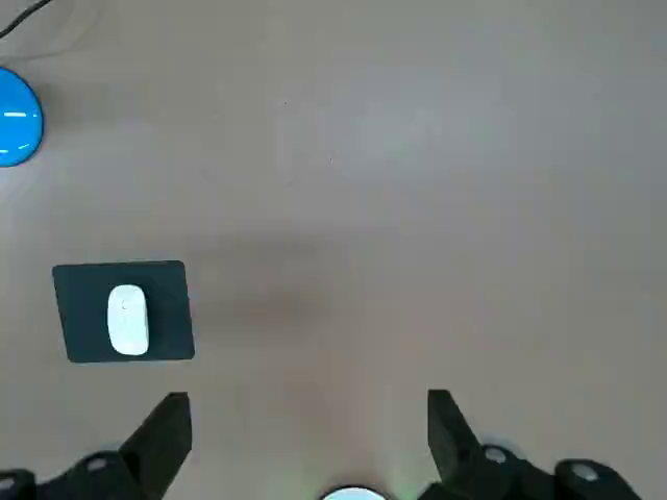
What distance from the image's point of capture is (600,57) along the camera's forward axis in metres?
0.55

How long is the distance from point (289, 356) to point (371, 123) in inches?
14.64

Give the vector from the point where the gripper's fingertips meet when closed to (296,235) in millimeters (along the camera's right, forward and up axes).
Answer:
(-48, 441, 78)

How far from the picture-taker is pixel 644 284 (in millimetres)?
607

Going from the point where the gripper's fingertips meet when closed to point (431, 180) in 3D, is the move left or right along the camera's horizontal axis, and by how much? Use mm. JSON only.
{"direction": "right", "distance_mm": 148}

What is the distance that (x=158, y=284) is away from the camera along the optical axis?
602mm

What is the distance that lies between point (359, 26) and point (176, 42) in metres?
0.25

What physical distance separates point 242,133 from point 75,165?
0.818 ft

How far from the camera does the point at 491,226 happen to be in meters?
0.59

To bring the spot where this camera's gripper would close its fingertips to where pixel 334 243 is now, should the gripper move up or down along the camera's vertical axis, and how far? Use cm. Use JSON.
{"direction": "up", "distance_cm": 6.7}

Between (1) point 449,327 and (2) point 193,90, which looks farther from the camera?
(1) point 449,327

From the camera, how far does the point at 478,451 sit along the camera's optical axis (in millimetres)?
99

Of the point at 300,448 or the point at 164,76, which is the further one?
the point at 300,448

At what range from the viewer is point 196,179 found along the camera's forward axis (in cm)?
58.3

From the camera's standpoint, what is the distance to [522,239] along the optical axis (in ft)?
1.96

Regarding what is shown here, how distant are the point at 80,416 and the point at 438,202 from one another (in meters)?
0.66

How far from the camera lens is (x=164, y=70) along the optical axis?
56.0 cm

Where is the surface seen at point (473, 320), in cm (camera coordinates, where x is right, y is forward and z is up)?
(21.3, 61.9, -10.5)

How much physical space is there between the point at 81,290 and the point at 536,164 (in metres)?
0.70

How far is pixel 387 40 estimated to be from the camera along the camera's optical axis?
548mm

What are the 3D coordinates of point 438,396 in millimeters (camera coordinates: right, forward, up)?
(33, 130, -47)

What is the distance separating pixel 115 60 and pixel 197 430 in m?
0.57

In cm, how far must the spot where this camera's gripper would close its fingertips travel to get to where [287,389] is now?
51.7

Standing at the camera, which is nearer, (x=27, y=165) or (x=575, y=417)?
(x=27, y=165)

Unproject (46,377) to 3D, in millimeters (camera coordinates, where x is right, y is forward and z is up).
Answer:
(-460, 638, -201)
